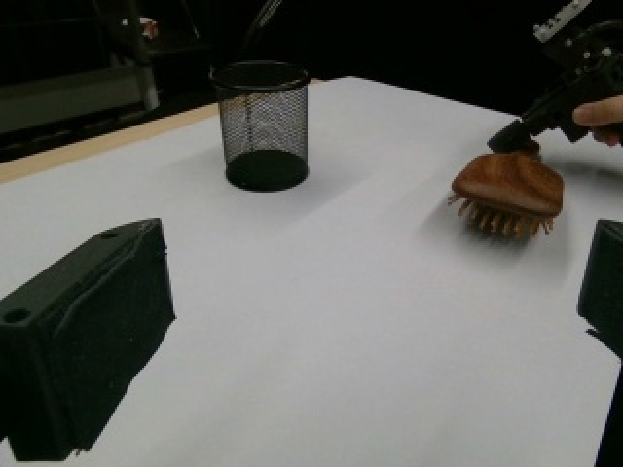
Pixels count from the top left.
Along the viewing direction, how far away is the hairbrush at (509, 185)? About 32.2 cm.
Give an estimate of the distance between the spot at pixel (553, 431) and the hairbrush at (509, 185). About 18.5 cm.
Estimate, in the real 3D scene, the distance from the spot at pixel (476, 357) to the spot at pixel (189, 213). About 25.6 cm.
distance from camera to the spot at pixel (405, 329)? About 26.1 cm.
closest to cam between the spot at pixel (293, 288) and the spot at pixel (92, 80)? The spot at pixel (293, 288).
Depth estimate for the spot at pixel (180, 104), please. About 121.2 cm.
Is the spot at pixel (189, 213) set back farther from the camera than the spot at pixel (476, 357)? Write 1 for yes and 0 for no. 1
